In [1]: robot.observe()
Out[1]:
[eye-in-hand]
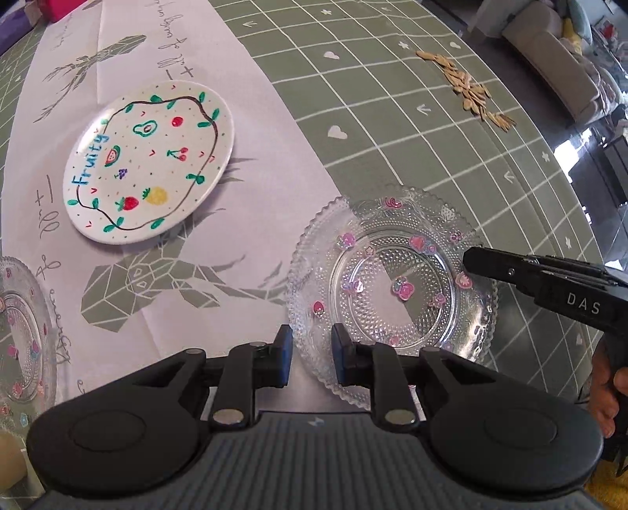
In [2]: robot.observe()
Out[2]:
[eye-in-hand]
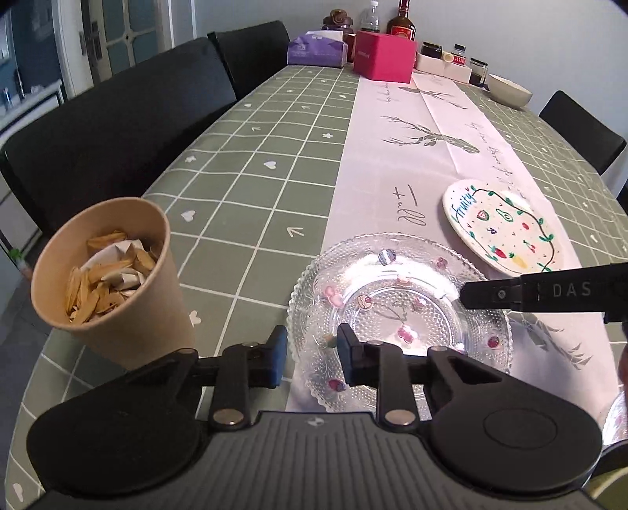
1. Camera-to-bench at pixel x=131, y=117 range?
27.2 cm.
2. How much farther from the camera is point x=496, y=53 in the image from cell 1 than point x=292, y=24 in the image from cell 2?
72.8 cm.
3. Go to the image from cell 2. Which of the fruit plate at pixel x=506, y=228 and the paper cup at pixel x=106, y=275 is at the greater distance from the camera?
The fruit plate.
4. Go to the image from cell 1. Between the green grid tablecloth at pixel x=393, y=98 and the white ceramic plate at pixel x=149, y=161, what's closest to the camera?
The white ceramic plate.
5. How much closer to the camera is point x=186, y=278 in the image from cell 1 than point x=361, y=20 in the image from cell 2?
55.5 cm.
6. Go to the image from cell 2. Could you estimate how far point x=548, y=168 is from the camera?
39.1 cm.
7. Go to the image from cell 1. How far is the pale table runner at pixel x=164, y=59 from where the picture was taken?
21.7 cm.
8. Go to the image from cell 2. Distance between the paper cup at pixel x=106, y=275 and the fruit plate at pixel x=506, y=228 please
32.7 cm.
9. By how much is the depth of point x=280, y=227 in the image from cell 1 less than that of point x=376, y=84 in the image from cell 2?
38.3 cm.
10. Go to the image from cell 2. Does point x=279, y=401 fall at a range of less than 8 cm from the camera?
No.
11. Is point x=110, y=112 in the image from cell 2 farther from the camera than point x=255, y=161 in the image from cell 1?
Yes.
